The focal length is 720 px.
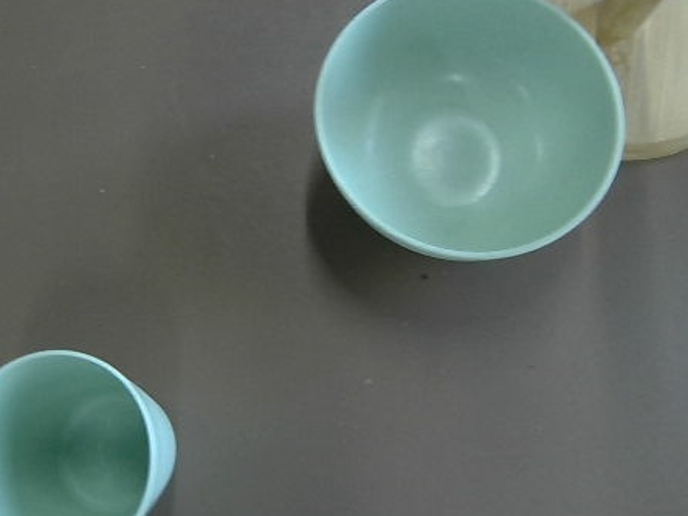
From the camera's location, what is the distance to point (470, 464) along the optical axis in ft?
1.106

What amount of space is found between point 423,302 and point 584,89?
124mm

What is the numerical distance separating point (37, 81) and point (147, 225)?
103 mm

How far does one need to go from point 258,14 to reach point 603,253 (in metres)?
0.221

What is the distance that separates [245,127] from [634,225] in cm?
20.4

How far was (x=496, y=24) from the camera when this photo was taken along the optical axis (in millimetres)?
344

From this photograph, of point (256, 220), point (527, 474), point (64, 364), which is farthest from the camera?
point (256, 220)

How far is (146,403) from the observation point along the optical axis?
10.71 inches

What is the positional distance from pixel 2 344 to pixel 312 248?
0.159m

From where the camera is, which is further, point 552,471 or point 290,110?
point 290,110

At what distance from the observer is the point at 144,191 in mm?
363

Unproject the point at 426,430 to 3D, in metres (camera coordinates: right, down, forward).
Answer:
(0.039, 0.080, 0.340)

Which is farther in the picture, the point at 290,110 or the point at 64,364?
the point at 290,110

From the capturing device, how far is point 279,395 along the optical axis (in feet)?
1.122

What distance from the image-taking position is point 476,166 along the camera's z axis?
36.3 centimetres

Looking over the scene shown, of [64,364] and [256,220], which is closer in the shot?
[64,364]

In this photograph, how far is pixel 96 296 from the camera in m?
0.351

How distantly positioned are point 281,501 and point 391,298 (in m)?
0.108

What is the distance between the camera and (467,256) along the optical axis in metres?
0.299

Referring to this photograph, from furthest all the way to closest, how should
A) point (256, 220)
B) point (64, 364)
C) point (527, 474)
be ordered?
point (256, 220) > point (527, 474) > point (64, 364)

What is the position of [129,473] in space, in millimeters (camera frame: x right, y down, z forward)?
(-100, 100, 331)

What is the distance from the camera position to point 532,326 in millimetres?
352

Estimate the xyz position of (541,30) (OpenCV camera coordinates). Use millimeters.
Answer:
(92, -106, 336)
